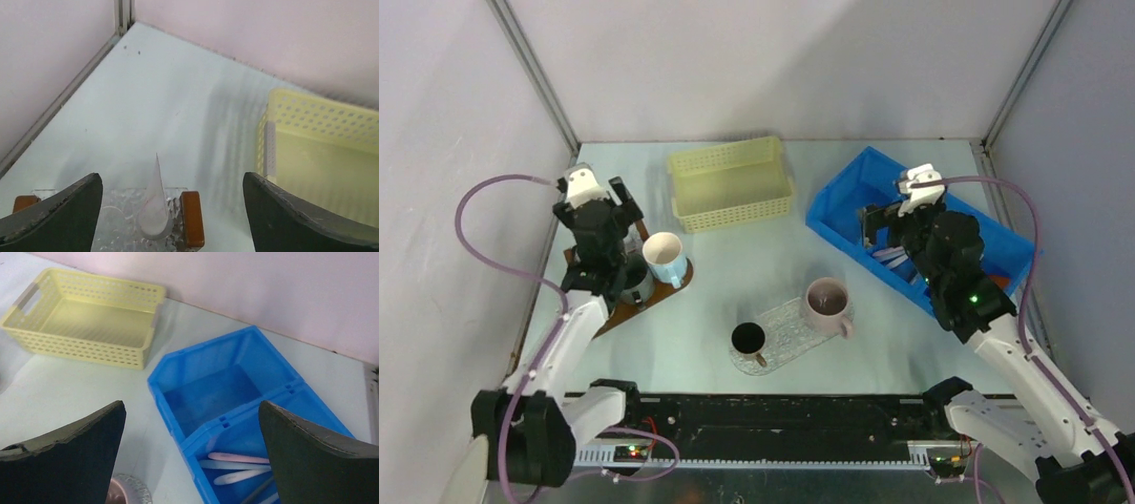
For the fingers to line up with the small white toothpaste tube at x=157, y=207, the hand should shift 0.5 inches to the left.
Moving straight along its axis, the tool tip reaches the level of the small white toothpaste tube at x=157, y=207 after 1.0 inches.
